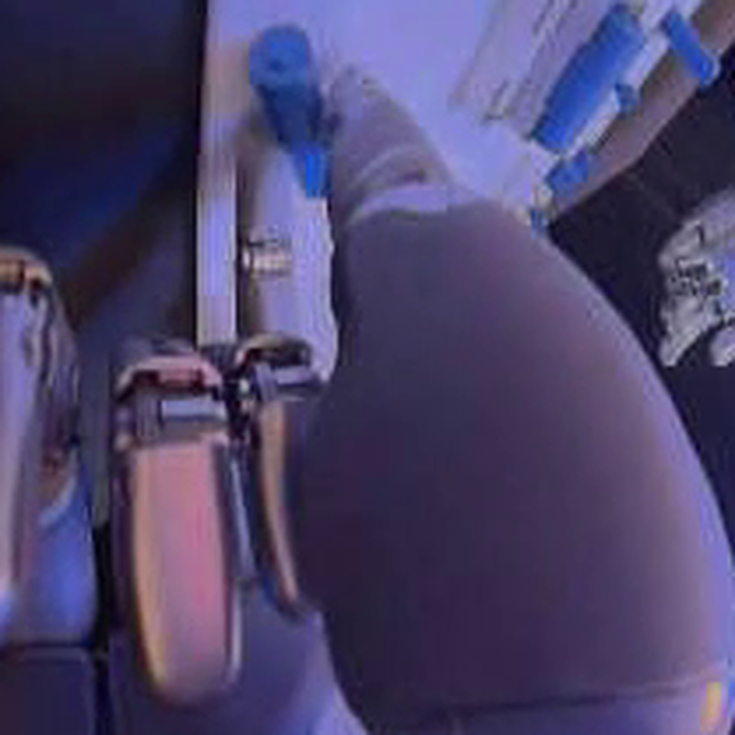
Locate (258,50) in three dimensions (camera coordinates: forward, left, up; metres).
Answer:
(0.101, 0.026, 0.060)

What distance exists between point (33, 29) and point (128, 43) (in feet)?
0.07

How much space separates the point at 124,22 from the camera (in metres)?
0.08

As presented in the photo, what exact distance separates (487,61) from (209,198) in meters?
0.12

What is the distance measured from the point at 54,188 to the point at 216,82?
46mm

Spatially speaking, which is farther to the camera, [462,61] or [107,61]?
[462,61]

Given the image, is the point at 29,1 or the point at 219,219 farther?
the point at 219,219

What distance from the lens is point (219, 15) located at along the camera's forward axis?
0.294ft

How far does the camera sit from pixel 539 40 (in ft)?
0.51

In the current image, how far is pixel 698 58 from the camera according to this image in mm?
221

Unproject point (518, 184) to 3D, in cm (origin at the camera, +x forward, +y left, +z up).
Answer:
(32.1, -11.0, 10.4)

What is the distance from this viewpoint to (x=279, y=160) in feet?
0.43

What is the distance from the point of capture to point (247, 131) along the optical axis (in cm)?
12.4

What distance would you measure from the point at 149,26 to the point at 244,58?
0.03 metres

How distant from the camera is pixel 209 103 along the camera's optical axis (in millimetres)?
107

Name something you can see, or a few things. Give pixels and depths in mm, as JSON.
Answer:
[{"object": "small blue peg", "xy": [279, 82], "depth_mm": 102}]

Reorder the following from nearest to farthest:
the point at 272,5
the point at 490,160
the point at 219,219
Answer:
1. the point at 272,5
2. the point at 219,219
3. the point at 490,160

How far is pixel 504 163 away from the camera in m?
0.28
